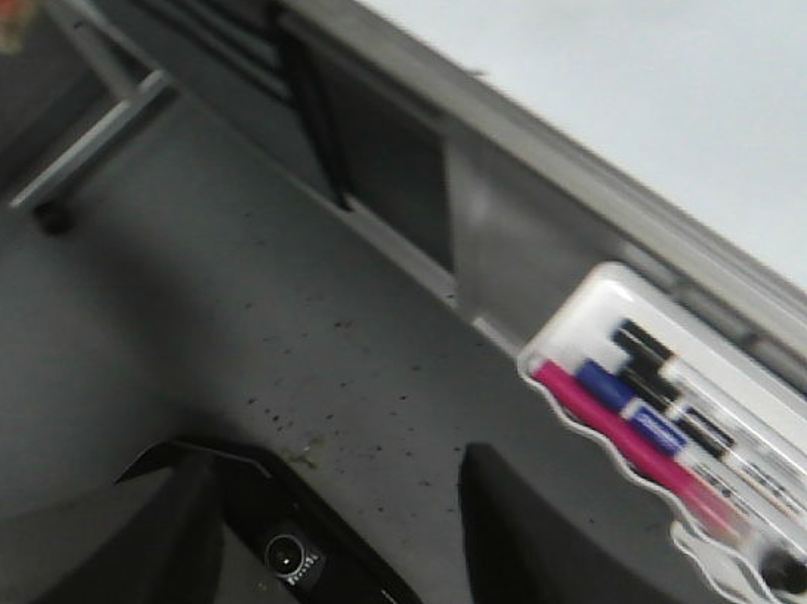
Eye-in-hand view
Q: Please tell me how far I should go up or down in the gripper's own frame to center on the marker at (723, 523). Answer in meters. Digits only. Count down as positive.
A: 0.160
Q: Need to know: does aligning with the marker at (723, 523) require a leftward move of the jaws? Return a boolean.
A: false
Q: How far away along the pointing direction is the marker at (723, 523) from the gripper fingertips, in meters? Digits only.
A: 0.203
